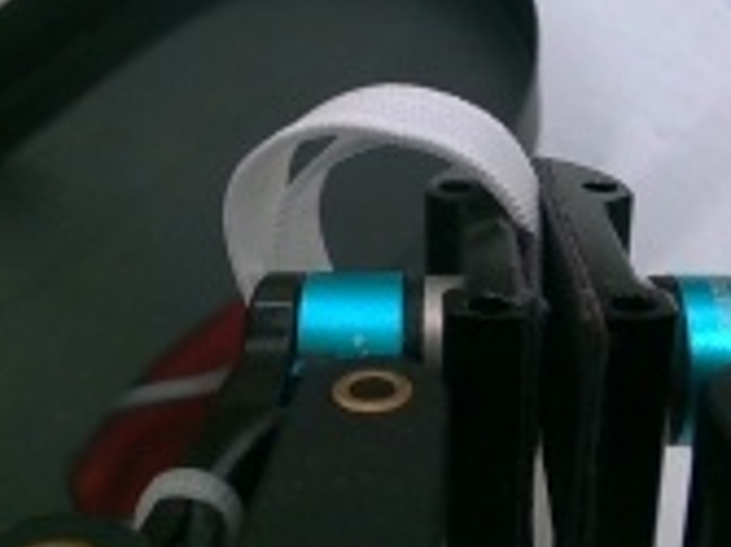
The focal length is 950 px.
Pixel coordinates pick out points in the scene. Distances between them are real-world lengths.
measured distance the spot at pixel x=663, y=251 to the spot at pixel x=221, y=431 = 19.0 cm
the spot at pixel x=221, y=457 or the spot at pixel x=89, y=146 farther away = The spot at pixel x=89, y=146
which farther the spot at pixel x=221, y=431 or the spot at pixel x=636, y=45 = The spot at pixel x=636, y=45
